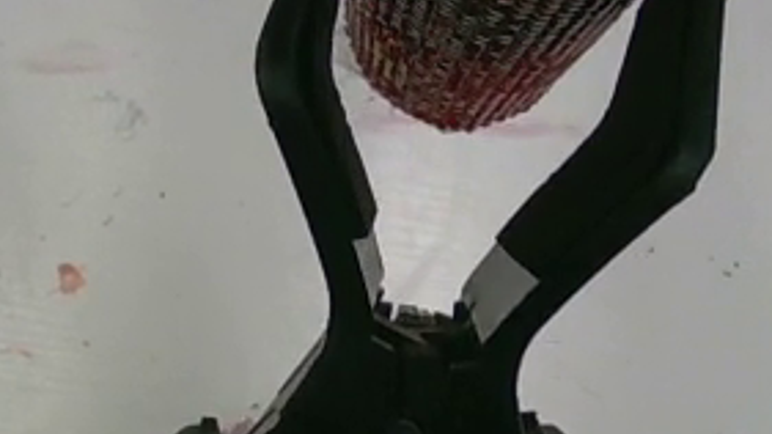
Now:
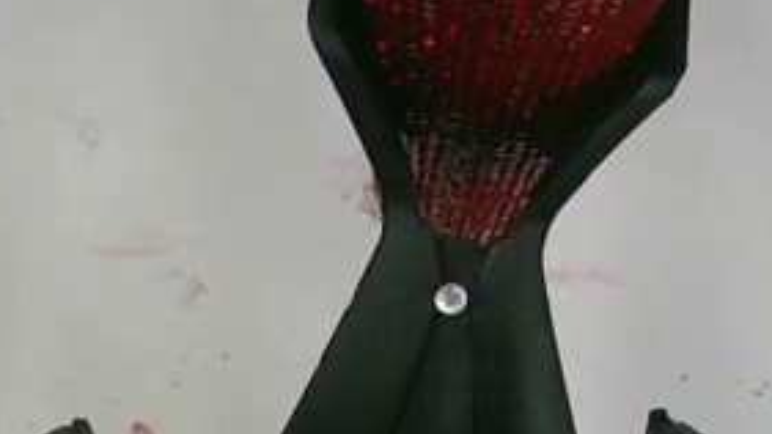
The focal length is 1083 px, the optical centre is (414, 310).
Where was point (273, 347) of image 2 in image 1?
[214, 188]
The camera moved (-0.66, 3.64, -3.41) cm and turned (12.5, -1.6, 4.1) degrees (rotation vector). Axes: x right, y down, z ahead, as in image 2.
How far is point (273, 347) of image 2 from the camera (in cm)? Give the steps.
Same point in image 1: (214, 188)
Lens distortion: small
Without the rotation = (214, 188) rotated by (-12.5, 1.6, -4.1) degrees = (245, 439)
Disparity in y = 439 - 347 = 92 px
Pixels from centre = 439 - 310 = 129 px
Depth = (focal length · move down - pixels from centre · move ahead) / disparity = (1083 · 3.64 - 129 · (-3.41)) / 92 = (3942.12 - (-439.89)) / 92 = 4382.01 / 92 = 47.6 cm
